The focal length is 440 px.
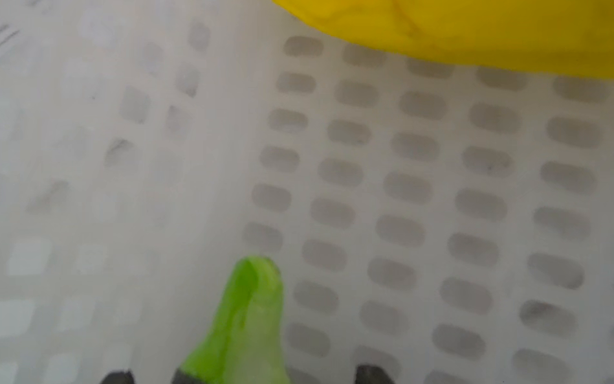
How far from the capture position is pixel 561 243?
0.106 m

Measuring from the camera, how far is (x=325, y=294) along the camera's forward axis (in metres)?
0.111

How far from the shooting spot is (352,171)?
0.367 feet

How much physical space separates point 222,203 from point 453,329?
0.198 feet

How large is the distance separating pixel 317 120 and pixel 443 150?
0.031 m

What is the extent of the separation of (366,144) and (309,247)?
28 mm

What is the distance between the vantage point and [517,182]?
0.353 ft

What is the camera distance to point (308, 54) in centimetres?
11.4

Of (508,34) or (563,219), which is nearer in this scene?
(508,34)

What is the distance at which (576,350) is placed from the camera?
105mm

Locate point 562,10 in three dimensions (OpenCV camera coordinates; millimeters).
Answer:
(39, -27, 73)

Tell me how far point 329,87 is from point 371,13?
1.32 inches

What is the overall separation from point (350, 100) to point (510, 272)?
51 millimetres

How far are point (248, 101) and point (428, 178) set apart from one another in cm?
4.8

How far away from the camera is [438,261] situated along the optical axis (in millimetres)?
109

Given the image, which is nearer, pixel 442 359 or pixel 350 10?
pixel 350 10

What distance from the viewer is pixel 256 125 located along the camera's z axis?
0.376ft

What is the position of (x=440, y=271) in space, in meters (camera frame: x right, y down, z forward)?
(0.030, 0.016, 0.108)

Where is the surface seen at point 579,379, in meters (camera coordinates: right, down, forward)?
(0.055, 0.035, 0.104)

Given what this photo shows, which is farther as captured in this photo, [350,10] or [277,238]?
[277,238]

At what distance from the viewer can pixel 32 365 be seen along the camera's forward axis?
0.082m
